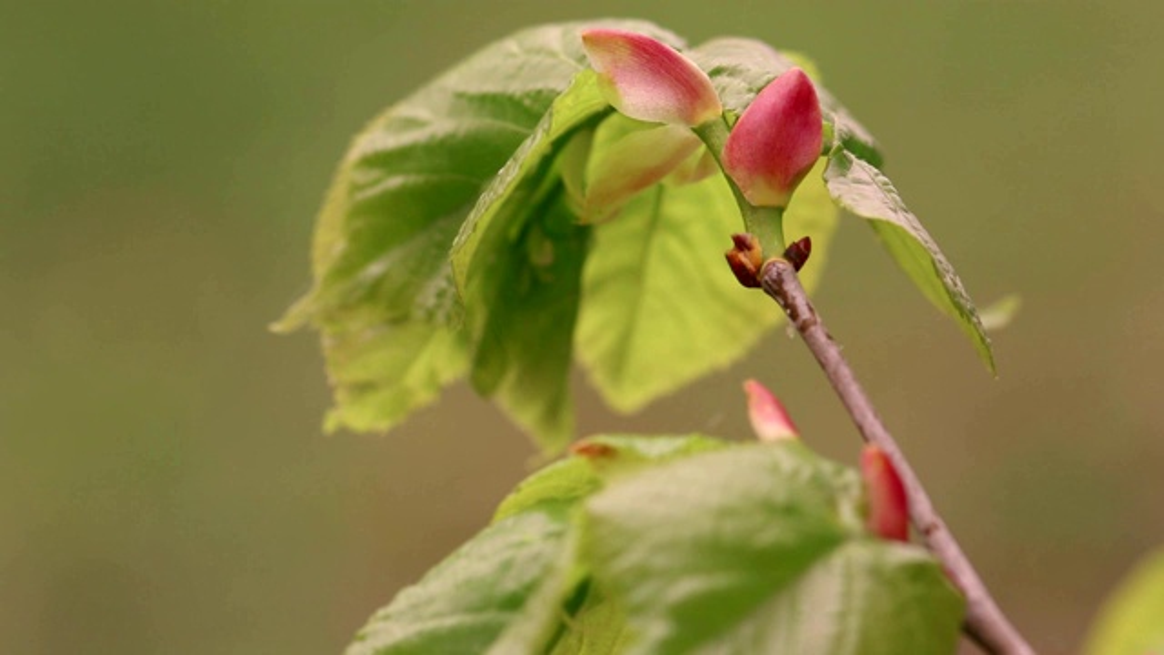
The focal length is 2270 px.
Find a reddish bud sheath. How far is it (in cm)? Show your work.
Pixel: (650, 79)
Edges: (582, 40), (717, 115)
Size in pixels = sqrt((717 - 582)^2 + (115 - 40)^2) = 154 px
Real size: about 1.2 cm
Distance = focal length * real size / size in pixels = 2270 * 1.2 / 154 = 17.7 cm
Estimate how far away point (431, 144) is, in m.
0.20
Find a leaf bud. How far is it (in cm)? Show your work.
Pixel: (775, 141)
Edges: (753, 204), (802, 71)
Size in pixels = sqrt((802 - 753)^2 + (204 - 71)^2) = 142 px
Real size: about 1.0 cm
Distance = focal length * real size / size in pixels = 2270 * 1.0 / 142 = 16.0 cm
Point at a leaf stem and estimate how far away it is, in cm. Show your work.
Pixel: (748, 211)
Edges: (704, 124), (779, 251)
Size in pixels = sqrt((779 - 704)^2 + (251 - 124)^2) = 147 px
Real size: about 1.1 cm
Distance = focal length * real size / size in pixels = 2270 * 1.1 / 147 = 17.0 cm
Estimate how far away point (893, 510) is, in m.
0.14
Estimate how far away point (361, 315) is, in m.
0.21
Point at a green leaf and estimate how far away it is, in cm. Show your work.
Pixel: (422, 222)
Edges: (328, 423), (528, 30)
Size in pixels = sqrt((528 - 328)^2 + (423 - 30)^2) = 441 px
Real size: about 4.0 cm
Distance = focal length * real size / size in pixels = 2270 * 4.0 / 441 = 20.6 cm
